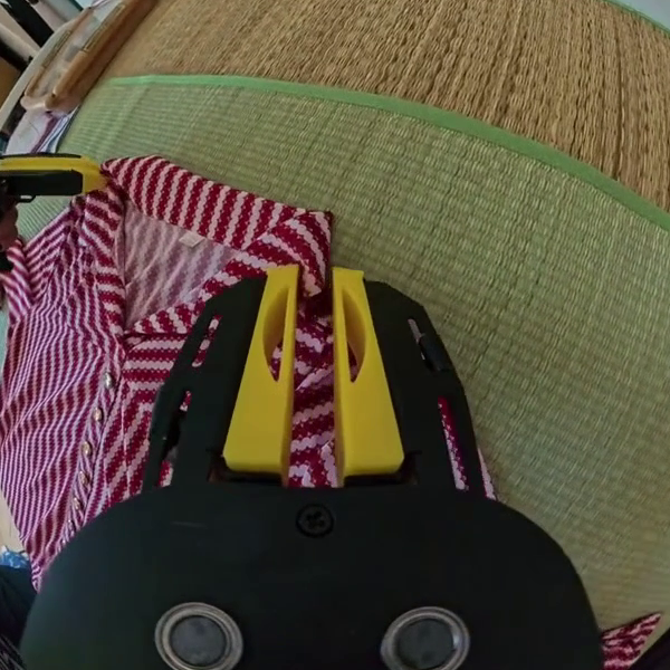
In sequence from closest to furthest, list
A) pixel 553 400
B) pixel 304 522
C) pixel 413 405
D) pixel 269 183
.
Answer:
pixel 304 522
pixel 413 405
pixel 553 400
pixel 269 183

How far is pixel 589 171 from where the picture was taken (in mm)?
112

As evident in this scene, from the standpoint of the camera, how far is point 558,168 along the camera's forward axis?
0.118 meters

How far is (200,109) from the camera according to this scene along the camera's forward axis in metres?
0.185

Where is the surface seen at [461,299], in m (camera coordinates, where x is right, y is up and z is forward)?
(0.057, 0.014, 0.134)

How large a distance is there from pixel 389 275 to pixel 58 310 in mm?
284

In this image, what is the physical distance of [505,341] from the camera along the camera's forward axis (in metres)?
0.127

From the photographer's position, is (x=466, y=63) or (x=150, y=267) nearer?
(x=466, y=63)

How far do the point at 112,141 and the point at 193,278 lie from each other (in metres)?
0.211

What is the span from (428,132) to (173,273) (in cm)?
17.3

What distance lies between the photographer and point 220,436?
0.067 m

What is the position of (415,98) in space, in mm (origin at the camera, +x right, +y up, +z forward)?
(49, 131, 140)

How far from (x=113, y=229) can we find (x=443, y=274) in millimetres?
233

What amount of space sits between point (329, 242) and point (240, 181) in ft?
0.248

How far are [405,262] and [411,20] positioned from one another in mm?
179

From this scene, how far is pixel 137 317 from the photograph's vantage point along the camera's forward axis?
0.185 m

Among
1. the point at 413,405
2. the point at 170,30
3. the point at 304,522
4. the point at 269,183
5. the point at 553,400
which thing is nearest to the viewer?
the point at 304,522

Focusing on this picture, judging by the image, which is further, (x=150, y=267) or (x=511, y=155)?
(x=150, y=267)

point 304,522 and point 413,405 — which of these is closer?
point 304,522

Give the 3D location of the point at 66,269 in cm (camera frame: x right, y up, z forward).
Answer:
(-24.7, 5.0, 21.7)

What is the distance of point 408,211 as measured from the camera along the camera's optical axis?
0.141m

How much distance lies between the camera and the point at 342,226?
15.1 centimetres

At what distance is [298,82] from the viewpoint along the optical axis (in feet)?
0.536
